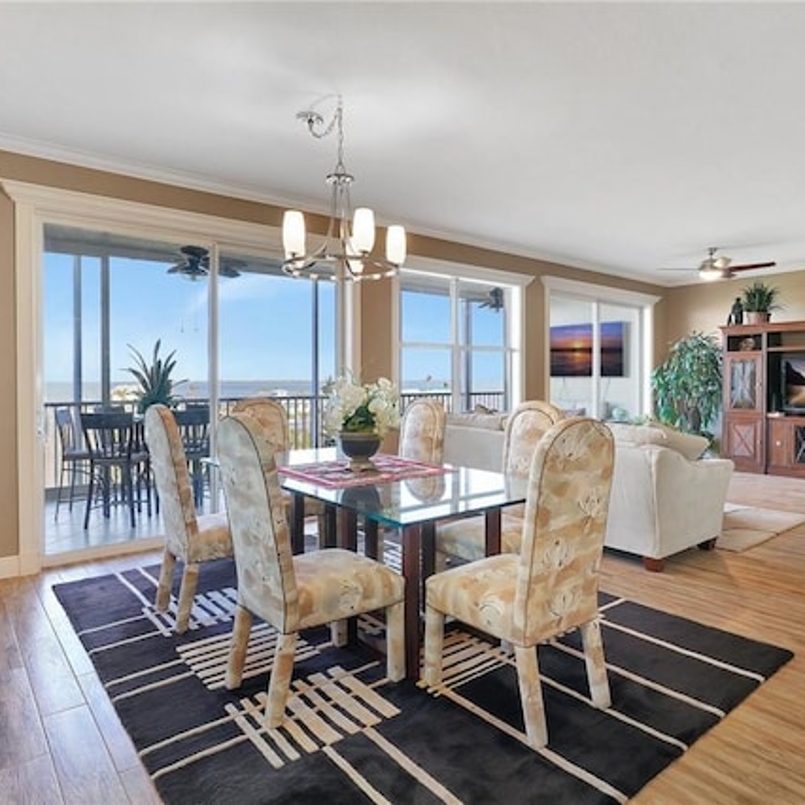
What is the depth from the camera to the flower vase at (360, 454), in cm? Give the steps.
Opposite edges: (339, 441), (381, 441)
Real size parallel to the image plane ≈ 21.4 cm
Size in pixels = 381 − 339 = 42 px
Focal length ≈ 610 px
Distance = focal length × real size / size in pixels = 610 × 21.4 / 42 = 310.8 cm
